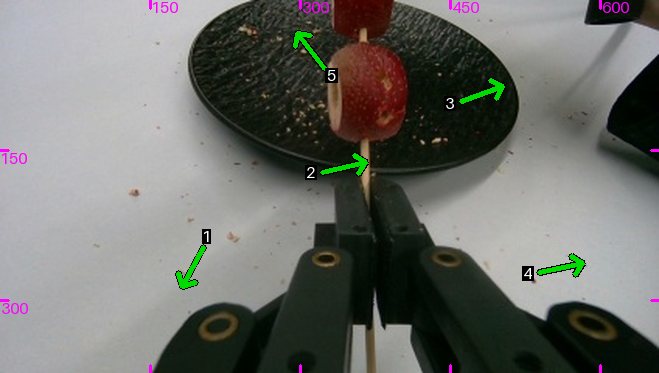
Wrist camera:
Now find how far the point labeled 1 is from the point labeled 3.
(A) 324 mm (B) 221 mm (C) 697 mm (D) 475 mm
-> (B)
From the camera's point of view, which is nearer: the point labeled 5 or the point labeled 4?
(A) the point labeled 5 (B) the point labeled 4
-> (B)
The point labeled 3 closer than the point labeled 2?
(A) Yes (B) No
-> (B)
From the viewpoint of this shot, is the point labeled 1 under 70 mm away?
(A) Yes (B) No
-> (B)
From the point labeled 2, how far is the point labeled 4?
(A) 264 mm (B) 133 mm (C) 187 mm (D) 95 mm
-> (B)
